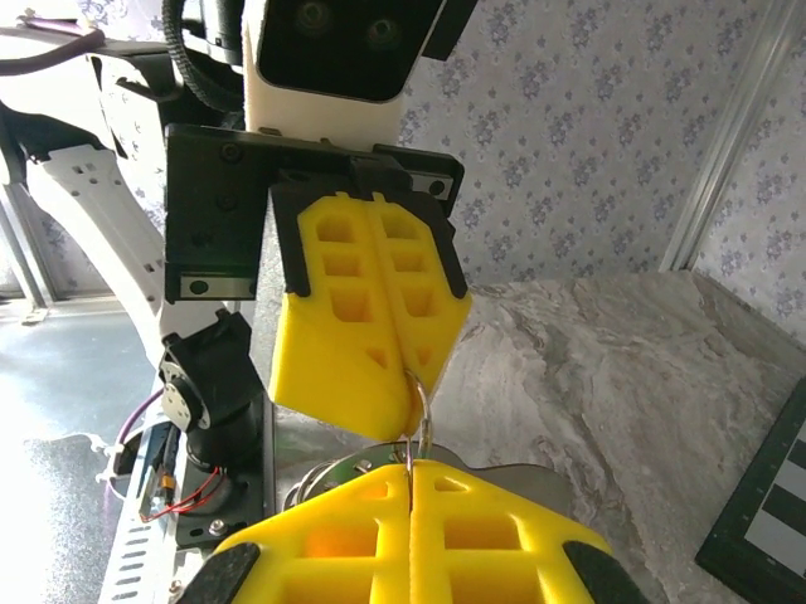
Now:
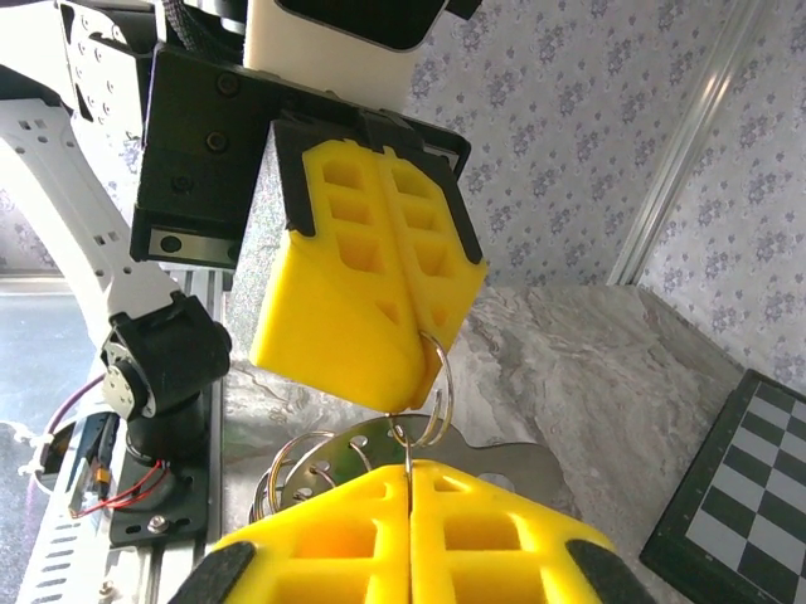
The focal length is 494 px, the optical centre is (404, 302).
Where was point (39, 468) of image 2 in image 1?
[113, 476]
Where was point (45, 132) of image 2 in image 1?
[96, 174]
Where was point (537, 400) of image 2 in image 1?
[584, 397]
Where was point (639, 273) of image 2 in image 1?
[693, 257]
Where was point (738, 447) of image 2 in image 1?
[804, 441]
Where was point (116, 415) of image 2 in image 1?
[176, 426]
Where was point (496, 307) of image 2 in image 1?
[541, 302]
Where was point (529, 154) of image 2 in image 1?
[567, 143]
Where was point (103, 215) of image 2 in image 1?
[150, 244]
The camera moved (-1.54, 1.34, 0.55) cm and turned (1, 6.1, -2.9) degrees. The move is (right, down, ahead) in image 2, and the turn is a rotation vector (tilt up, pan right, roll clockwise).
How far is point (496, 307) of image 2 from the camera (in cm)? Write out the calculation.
In image 1: (541, 302)
Lens distortion: small
Corrected for the turn = (541, 302) rotated by (-1, -6.1, 2.9) degrees = (485, 316)
Disparity in x = 485 - 496 = -11 px
Pixels from centre = 485 - 404 = 81 px
Depth = (focal length * move right - pixels from centre * move ahead) / disparity = (494 * (-1.54) - 81 * 0.55) / (-11) = (-760.76 - 44.55) / (-11) = -805.31 / (-11) = 73.2 cm
